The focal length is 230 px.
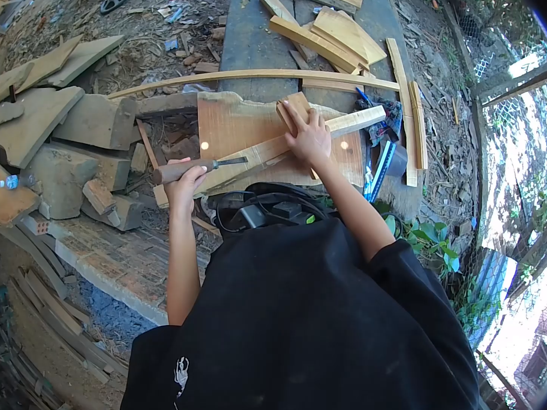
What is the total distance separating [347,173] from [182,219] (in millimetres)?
443

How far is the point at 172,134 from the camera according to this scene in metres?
1.217

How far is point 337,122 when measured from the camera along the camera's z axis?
574mm

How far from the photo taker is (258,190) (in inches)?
18.73

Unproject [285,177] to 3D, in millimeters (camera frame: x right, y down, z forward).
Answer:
(32, -72, 599)

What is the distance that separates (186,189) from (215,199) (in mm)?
244

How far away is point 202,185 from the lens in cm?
57.7

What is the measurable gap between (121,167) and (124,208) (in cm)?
21.4

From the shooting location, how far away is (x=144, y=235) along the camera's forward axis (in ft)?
3.775

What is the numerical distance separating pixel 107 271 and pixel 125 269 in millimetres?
87

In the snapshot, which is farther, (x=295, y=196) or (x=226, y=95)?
(x=226, y=95)

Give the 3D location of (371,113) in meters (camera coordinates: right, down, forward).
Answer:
(0.283, -0.254, 0.573)

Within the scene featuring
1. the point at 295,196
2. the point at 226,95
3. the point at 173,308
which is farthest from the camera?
the point at 226,95

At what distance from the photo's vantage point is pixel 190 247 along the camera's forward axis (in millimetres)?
368

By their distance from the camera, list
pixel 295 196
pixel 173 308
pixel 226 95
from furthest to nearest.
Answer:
pixel 226 95, pixel 295 196, pixel 173 308

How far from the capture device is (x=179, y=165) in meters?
0.378

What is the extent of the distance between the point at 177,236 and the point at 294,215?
201mm

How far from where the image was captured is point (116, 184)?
0.973m

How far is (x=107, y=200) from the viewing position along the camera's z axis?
912 millimetres

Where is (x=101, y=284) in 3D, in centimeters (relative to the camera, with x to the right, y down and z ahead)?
(-59.1, 28.0, 60.3)

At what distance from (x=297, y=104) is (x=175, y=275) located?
43.1 centimetres

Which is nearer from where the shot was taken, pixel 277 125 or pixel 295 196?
pixel 295 196

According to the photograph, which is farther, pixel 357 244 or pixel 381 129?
pixel 381 129
